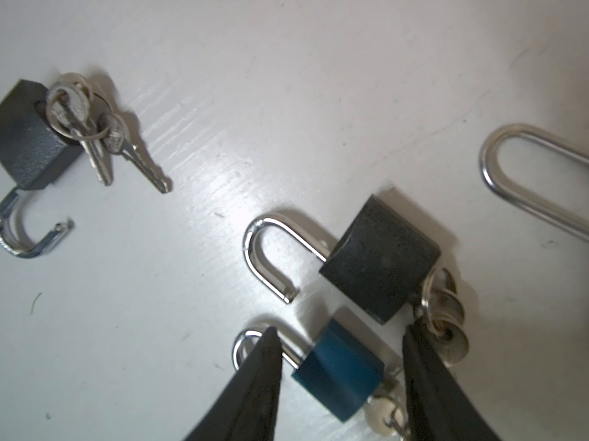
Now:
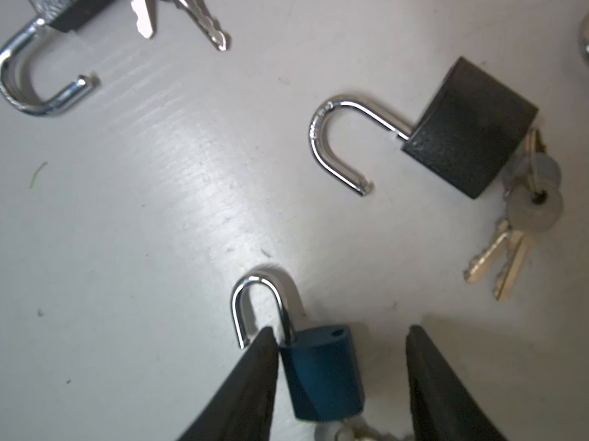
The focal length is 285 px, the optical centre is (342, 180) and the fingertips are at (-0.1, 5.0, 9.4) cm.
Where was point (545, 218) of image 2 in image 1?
[453, 353]
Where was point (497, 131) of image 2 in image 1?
[399, 272]
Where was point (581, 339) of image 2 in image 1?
out of view
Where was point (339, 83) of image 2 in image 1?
[266, 207]
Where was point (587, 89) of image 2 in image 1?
[495, 208]
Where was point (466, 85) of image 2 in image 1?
[371, 228]
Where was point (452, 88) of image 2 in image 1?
[359, 229]
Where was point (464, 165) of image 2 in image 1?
[372, 296]
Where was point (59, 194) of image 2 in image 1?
[53, 319]
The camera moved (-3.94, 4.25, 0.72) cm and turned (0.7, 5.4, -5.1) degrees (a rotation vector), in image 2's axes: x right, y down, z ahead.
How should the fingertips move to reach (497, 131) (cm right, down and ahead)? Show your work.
Match in image 1: (399, 272)
Lens distortion: small
Corrected for the turn = (399, 272) rotated by (-0.7, -5.4, 5.1) degrees = (363, 278)
Parallax in y = 278 − 131 = 147 px
Pixels from centre = 278 − 180 = 98 px
Depth = (focal length × move down − pixels from centre × move ahead) / parallax = (285 × 4.25 − 98 × 0.72) / 147 = (1211.25 − 70.56) / 147 = 1140.69 / 147 = 7.8 cm
Right of the camera = (x − centre x) × depth / focal length = (497 − 342) × 7.8 / 285 = 4.2 cm
Down from the camera = (y − centre y) × depth / focal length = (131 − 180) × 7.8 / 285 = -1.3 cm
Offset = (right, down, depth) − fingertips = (4.2, -1.3, 7.8) − (-0.1, 5.0, 9.4) = (4.3, -6.3, -1.6) cm
Between the fingers? no
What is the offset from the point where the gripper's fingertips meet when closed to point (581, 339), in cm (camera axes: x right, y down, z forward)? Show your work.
Match in image 1: out of view, so can't triangulate
Depth by eye ≈ 9.7 cm
Right of the camera ≈ 8.1 cm
Down from the camera ≈ 5.1 cm
Offset = (right, down, depth) − fingertips = (8.1, 5.1, 9.7) − (-0.1, 5.0, 9.4) = (8.2, 0.1, 0.3) cm
Between the fingers? no
